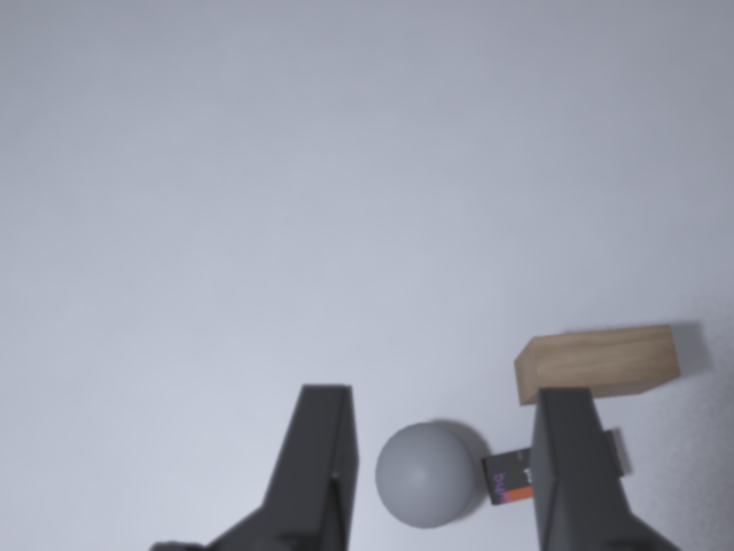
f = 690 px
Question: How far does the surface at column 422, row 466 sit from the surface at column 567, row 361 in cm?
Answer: approx. 10 cm

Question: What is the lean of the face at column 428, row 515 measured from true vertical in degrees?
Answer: approx. 40 degrees

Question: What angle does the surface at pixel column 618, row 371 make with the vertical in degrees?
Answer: approx. 90 degrees

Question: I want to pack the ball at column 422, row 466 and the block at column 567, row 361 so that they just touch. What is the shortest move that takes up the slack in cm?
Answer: approx. 5 cm

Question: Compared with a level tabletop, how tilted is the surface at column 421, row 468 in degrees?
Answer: approx. 8 degrees

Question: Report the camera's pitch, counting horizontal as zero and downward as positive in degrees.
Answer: approx. 72 degrees

